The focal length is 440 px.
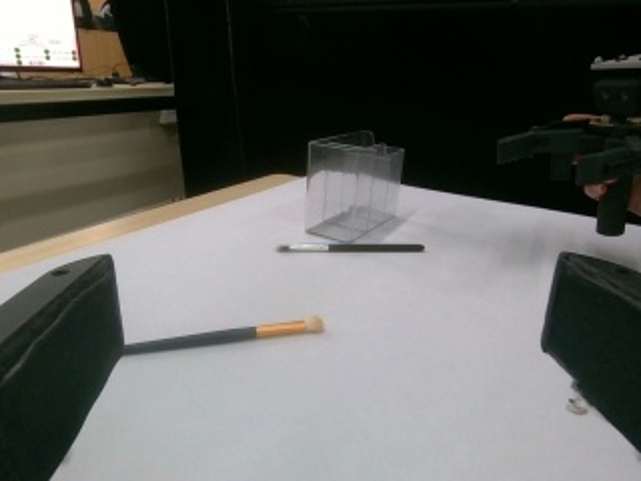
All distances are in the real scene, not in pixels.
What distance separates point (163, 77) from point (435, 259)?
185.5 centimetres

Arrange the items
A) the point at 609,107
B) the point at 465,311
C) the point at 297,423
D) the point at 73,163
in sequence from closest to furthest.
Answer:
the point at 297,423
the point at 465,311
the point at 609,107
the point at 73,163

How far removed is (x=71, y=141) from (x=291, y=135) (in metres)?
0.83

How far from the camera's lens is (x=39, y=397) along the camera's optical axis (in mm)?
60

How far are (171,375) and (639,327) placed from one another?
9.66 inches

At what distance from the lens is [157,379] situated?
253 millimetres

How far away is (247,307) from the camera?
337mm

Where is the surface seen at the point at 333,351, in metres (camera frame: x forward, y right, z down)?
(0.295, 0.008, 0.075)

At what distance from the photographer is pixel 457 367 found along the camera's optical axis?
29.0 centimetres

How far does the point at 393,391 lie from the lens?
26.3 centimetres

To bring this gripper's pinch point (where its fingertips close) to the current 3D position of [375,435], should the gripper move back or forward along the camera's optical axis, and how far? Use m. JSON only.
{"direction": "forward", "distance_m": 0.117}

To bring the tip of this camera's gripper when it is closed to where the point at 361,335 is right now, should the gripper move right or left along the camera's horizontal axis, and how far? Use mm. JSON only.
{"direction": "right", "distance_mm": 28}

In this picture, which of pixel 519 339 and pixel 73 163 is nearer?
pixel 519 339

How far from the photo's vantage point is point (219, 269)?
15.49 inches

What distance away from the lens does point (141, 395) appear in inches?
9.44

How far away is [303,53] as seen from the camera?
1.22 metres

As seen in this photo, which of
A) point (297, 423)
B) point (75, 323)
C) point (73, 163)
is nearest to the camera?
point (75, 323)

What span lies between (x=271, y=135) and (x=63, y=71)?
3.087 ft

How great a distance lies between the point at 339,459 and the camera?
0.21 meters

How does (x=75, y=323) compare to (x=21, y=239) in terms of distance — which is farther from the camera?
(x=21, y=239)

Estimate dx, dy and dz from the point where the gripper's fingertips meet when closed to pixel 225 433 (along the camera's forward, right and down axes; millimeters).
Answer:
(107, -51, 93)

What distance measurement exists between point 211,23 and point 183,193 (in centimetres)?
89.2

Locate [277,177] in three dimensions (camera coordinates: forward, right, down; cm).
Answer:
(78.1, -7.9, -11.4)

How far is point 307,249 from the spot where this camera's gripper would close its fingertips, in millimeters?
331

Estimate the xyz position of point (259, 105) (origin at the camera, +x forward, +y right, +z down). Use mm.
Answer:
(1377, -197, -432)

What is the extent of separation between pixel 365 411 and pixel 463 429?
0.174 feet

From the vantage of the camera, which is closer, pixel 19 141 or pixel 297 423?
pixel 297 423
